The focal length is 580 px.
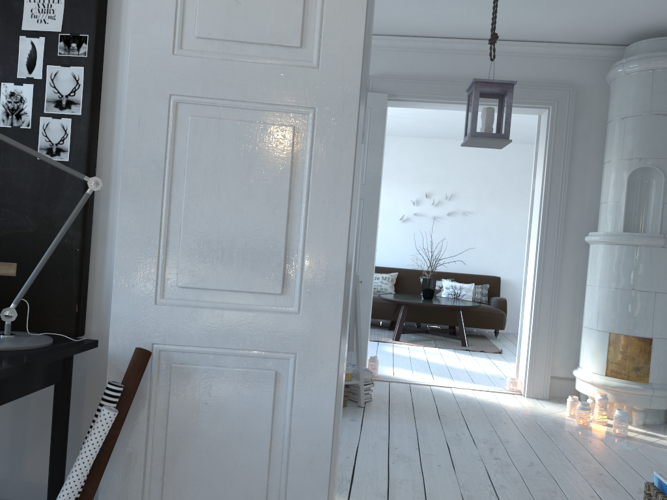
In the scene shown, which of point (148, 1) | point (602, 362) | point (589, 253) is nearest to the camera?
point (148, 1)

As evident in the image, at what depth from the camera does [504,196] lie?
8551 mm

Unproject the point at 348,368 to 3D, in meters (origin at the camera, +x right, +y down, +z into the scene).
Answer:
(0.10, 0.75, 4.01)

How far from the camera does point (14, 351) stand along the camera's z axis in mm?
1475

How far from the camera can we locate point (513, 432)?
3660 millimetres

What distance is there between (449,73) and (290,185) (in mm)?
3452

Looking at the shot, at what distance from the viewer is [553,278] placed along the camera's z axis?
15.1ft

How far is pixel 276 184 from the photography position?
1675 mm

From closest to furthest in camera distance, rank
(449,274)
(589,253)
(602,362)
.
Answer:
(602,362) < (589,253) < (449,274)

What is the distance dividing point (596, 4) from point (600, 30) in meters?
0.48

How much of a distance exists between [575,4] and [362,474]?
3.27m

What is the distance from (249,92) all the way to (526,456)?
102 inches

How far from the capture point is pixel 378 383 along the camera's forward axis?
4.73m

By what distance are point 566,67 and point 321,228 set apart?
3.77 metres

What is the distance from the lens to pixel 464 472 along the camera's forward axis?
2.92 m

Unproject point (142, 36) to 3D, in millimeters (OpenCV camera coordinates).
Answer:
(-542, -638, 1642)

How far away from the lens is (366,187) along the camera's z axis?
467 centimetres

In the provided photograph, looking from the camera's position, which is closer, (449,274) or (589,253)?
(589,253)

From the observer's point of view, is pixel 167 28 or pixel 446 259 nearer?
pixel 167 28

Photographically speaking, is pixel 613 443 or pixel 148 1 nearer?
pixel 148 1

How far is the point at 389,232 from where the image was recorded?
28.6 ft

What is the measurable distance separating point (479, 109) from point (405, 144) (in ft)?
18.8

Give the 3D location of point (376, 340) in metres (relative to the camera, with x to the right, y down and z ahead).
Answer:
(0.50, 0.95, 6.82)
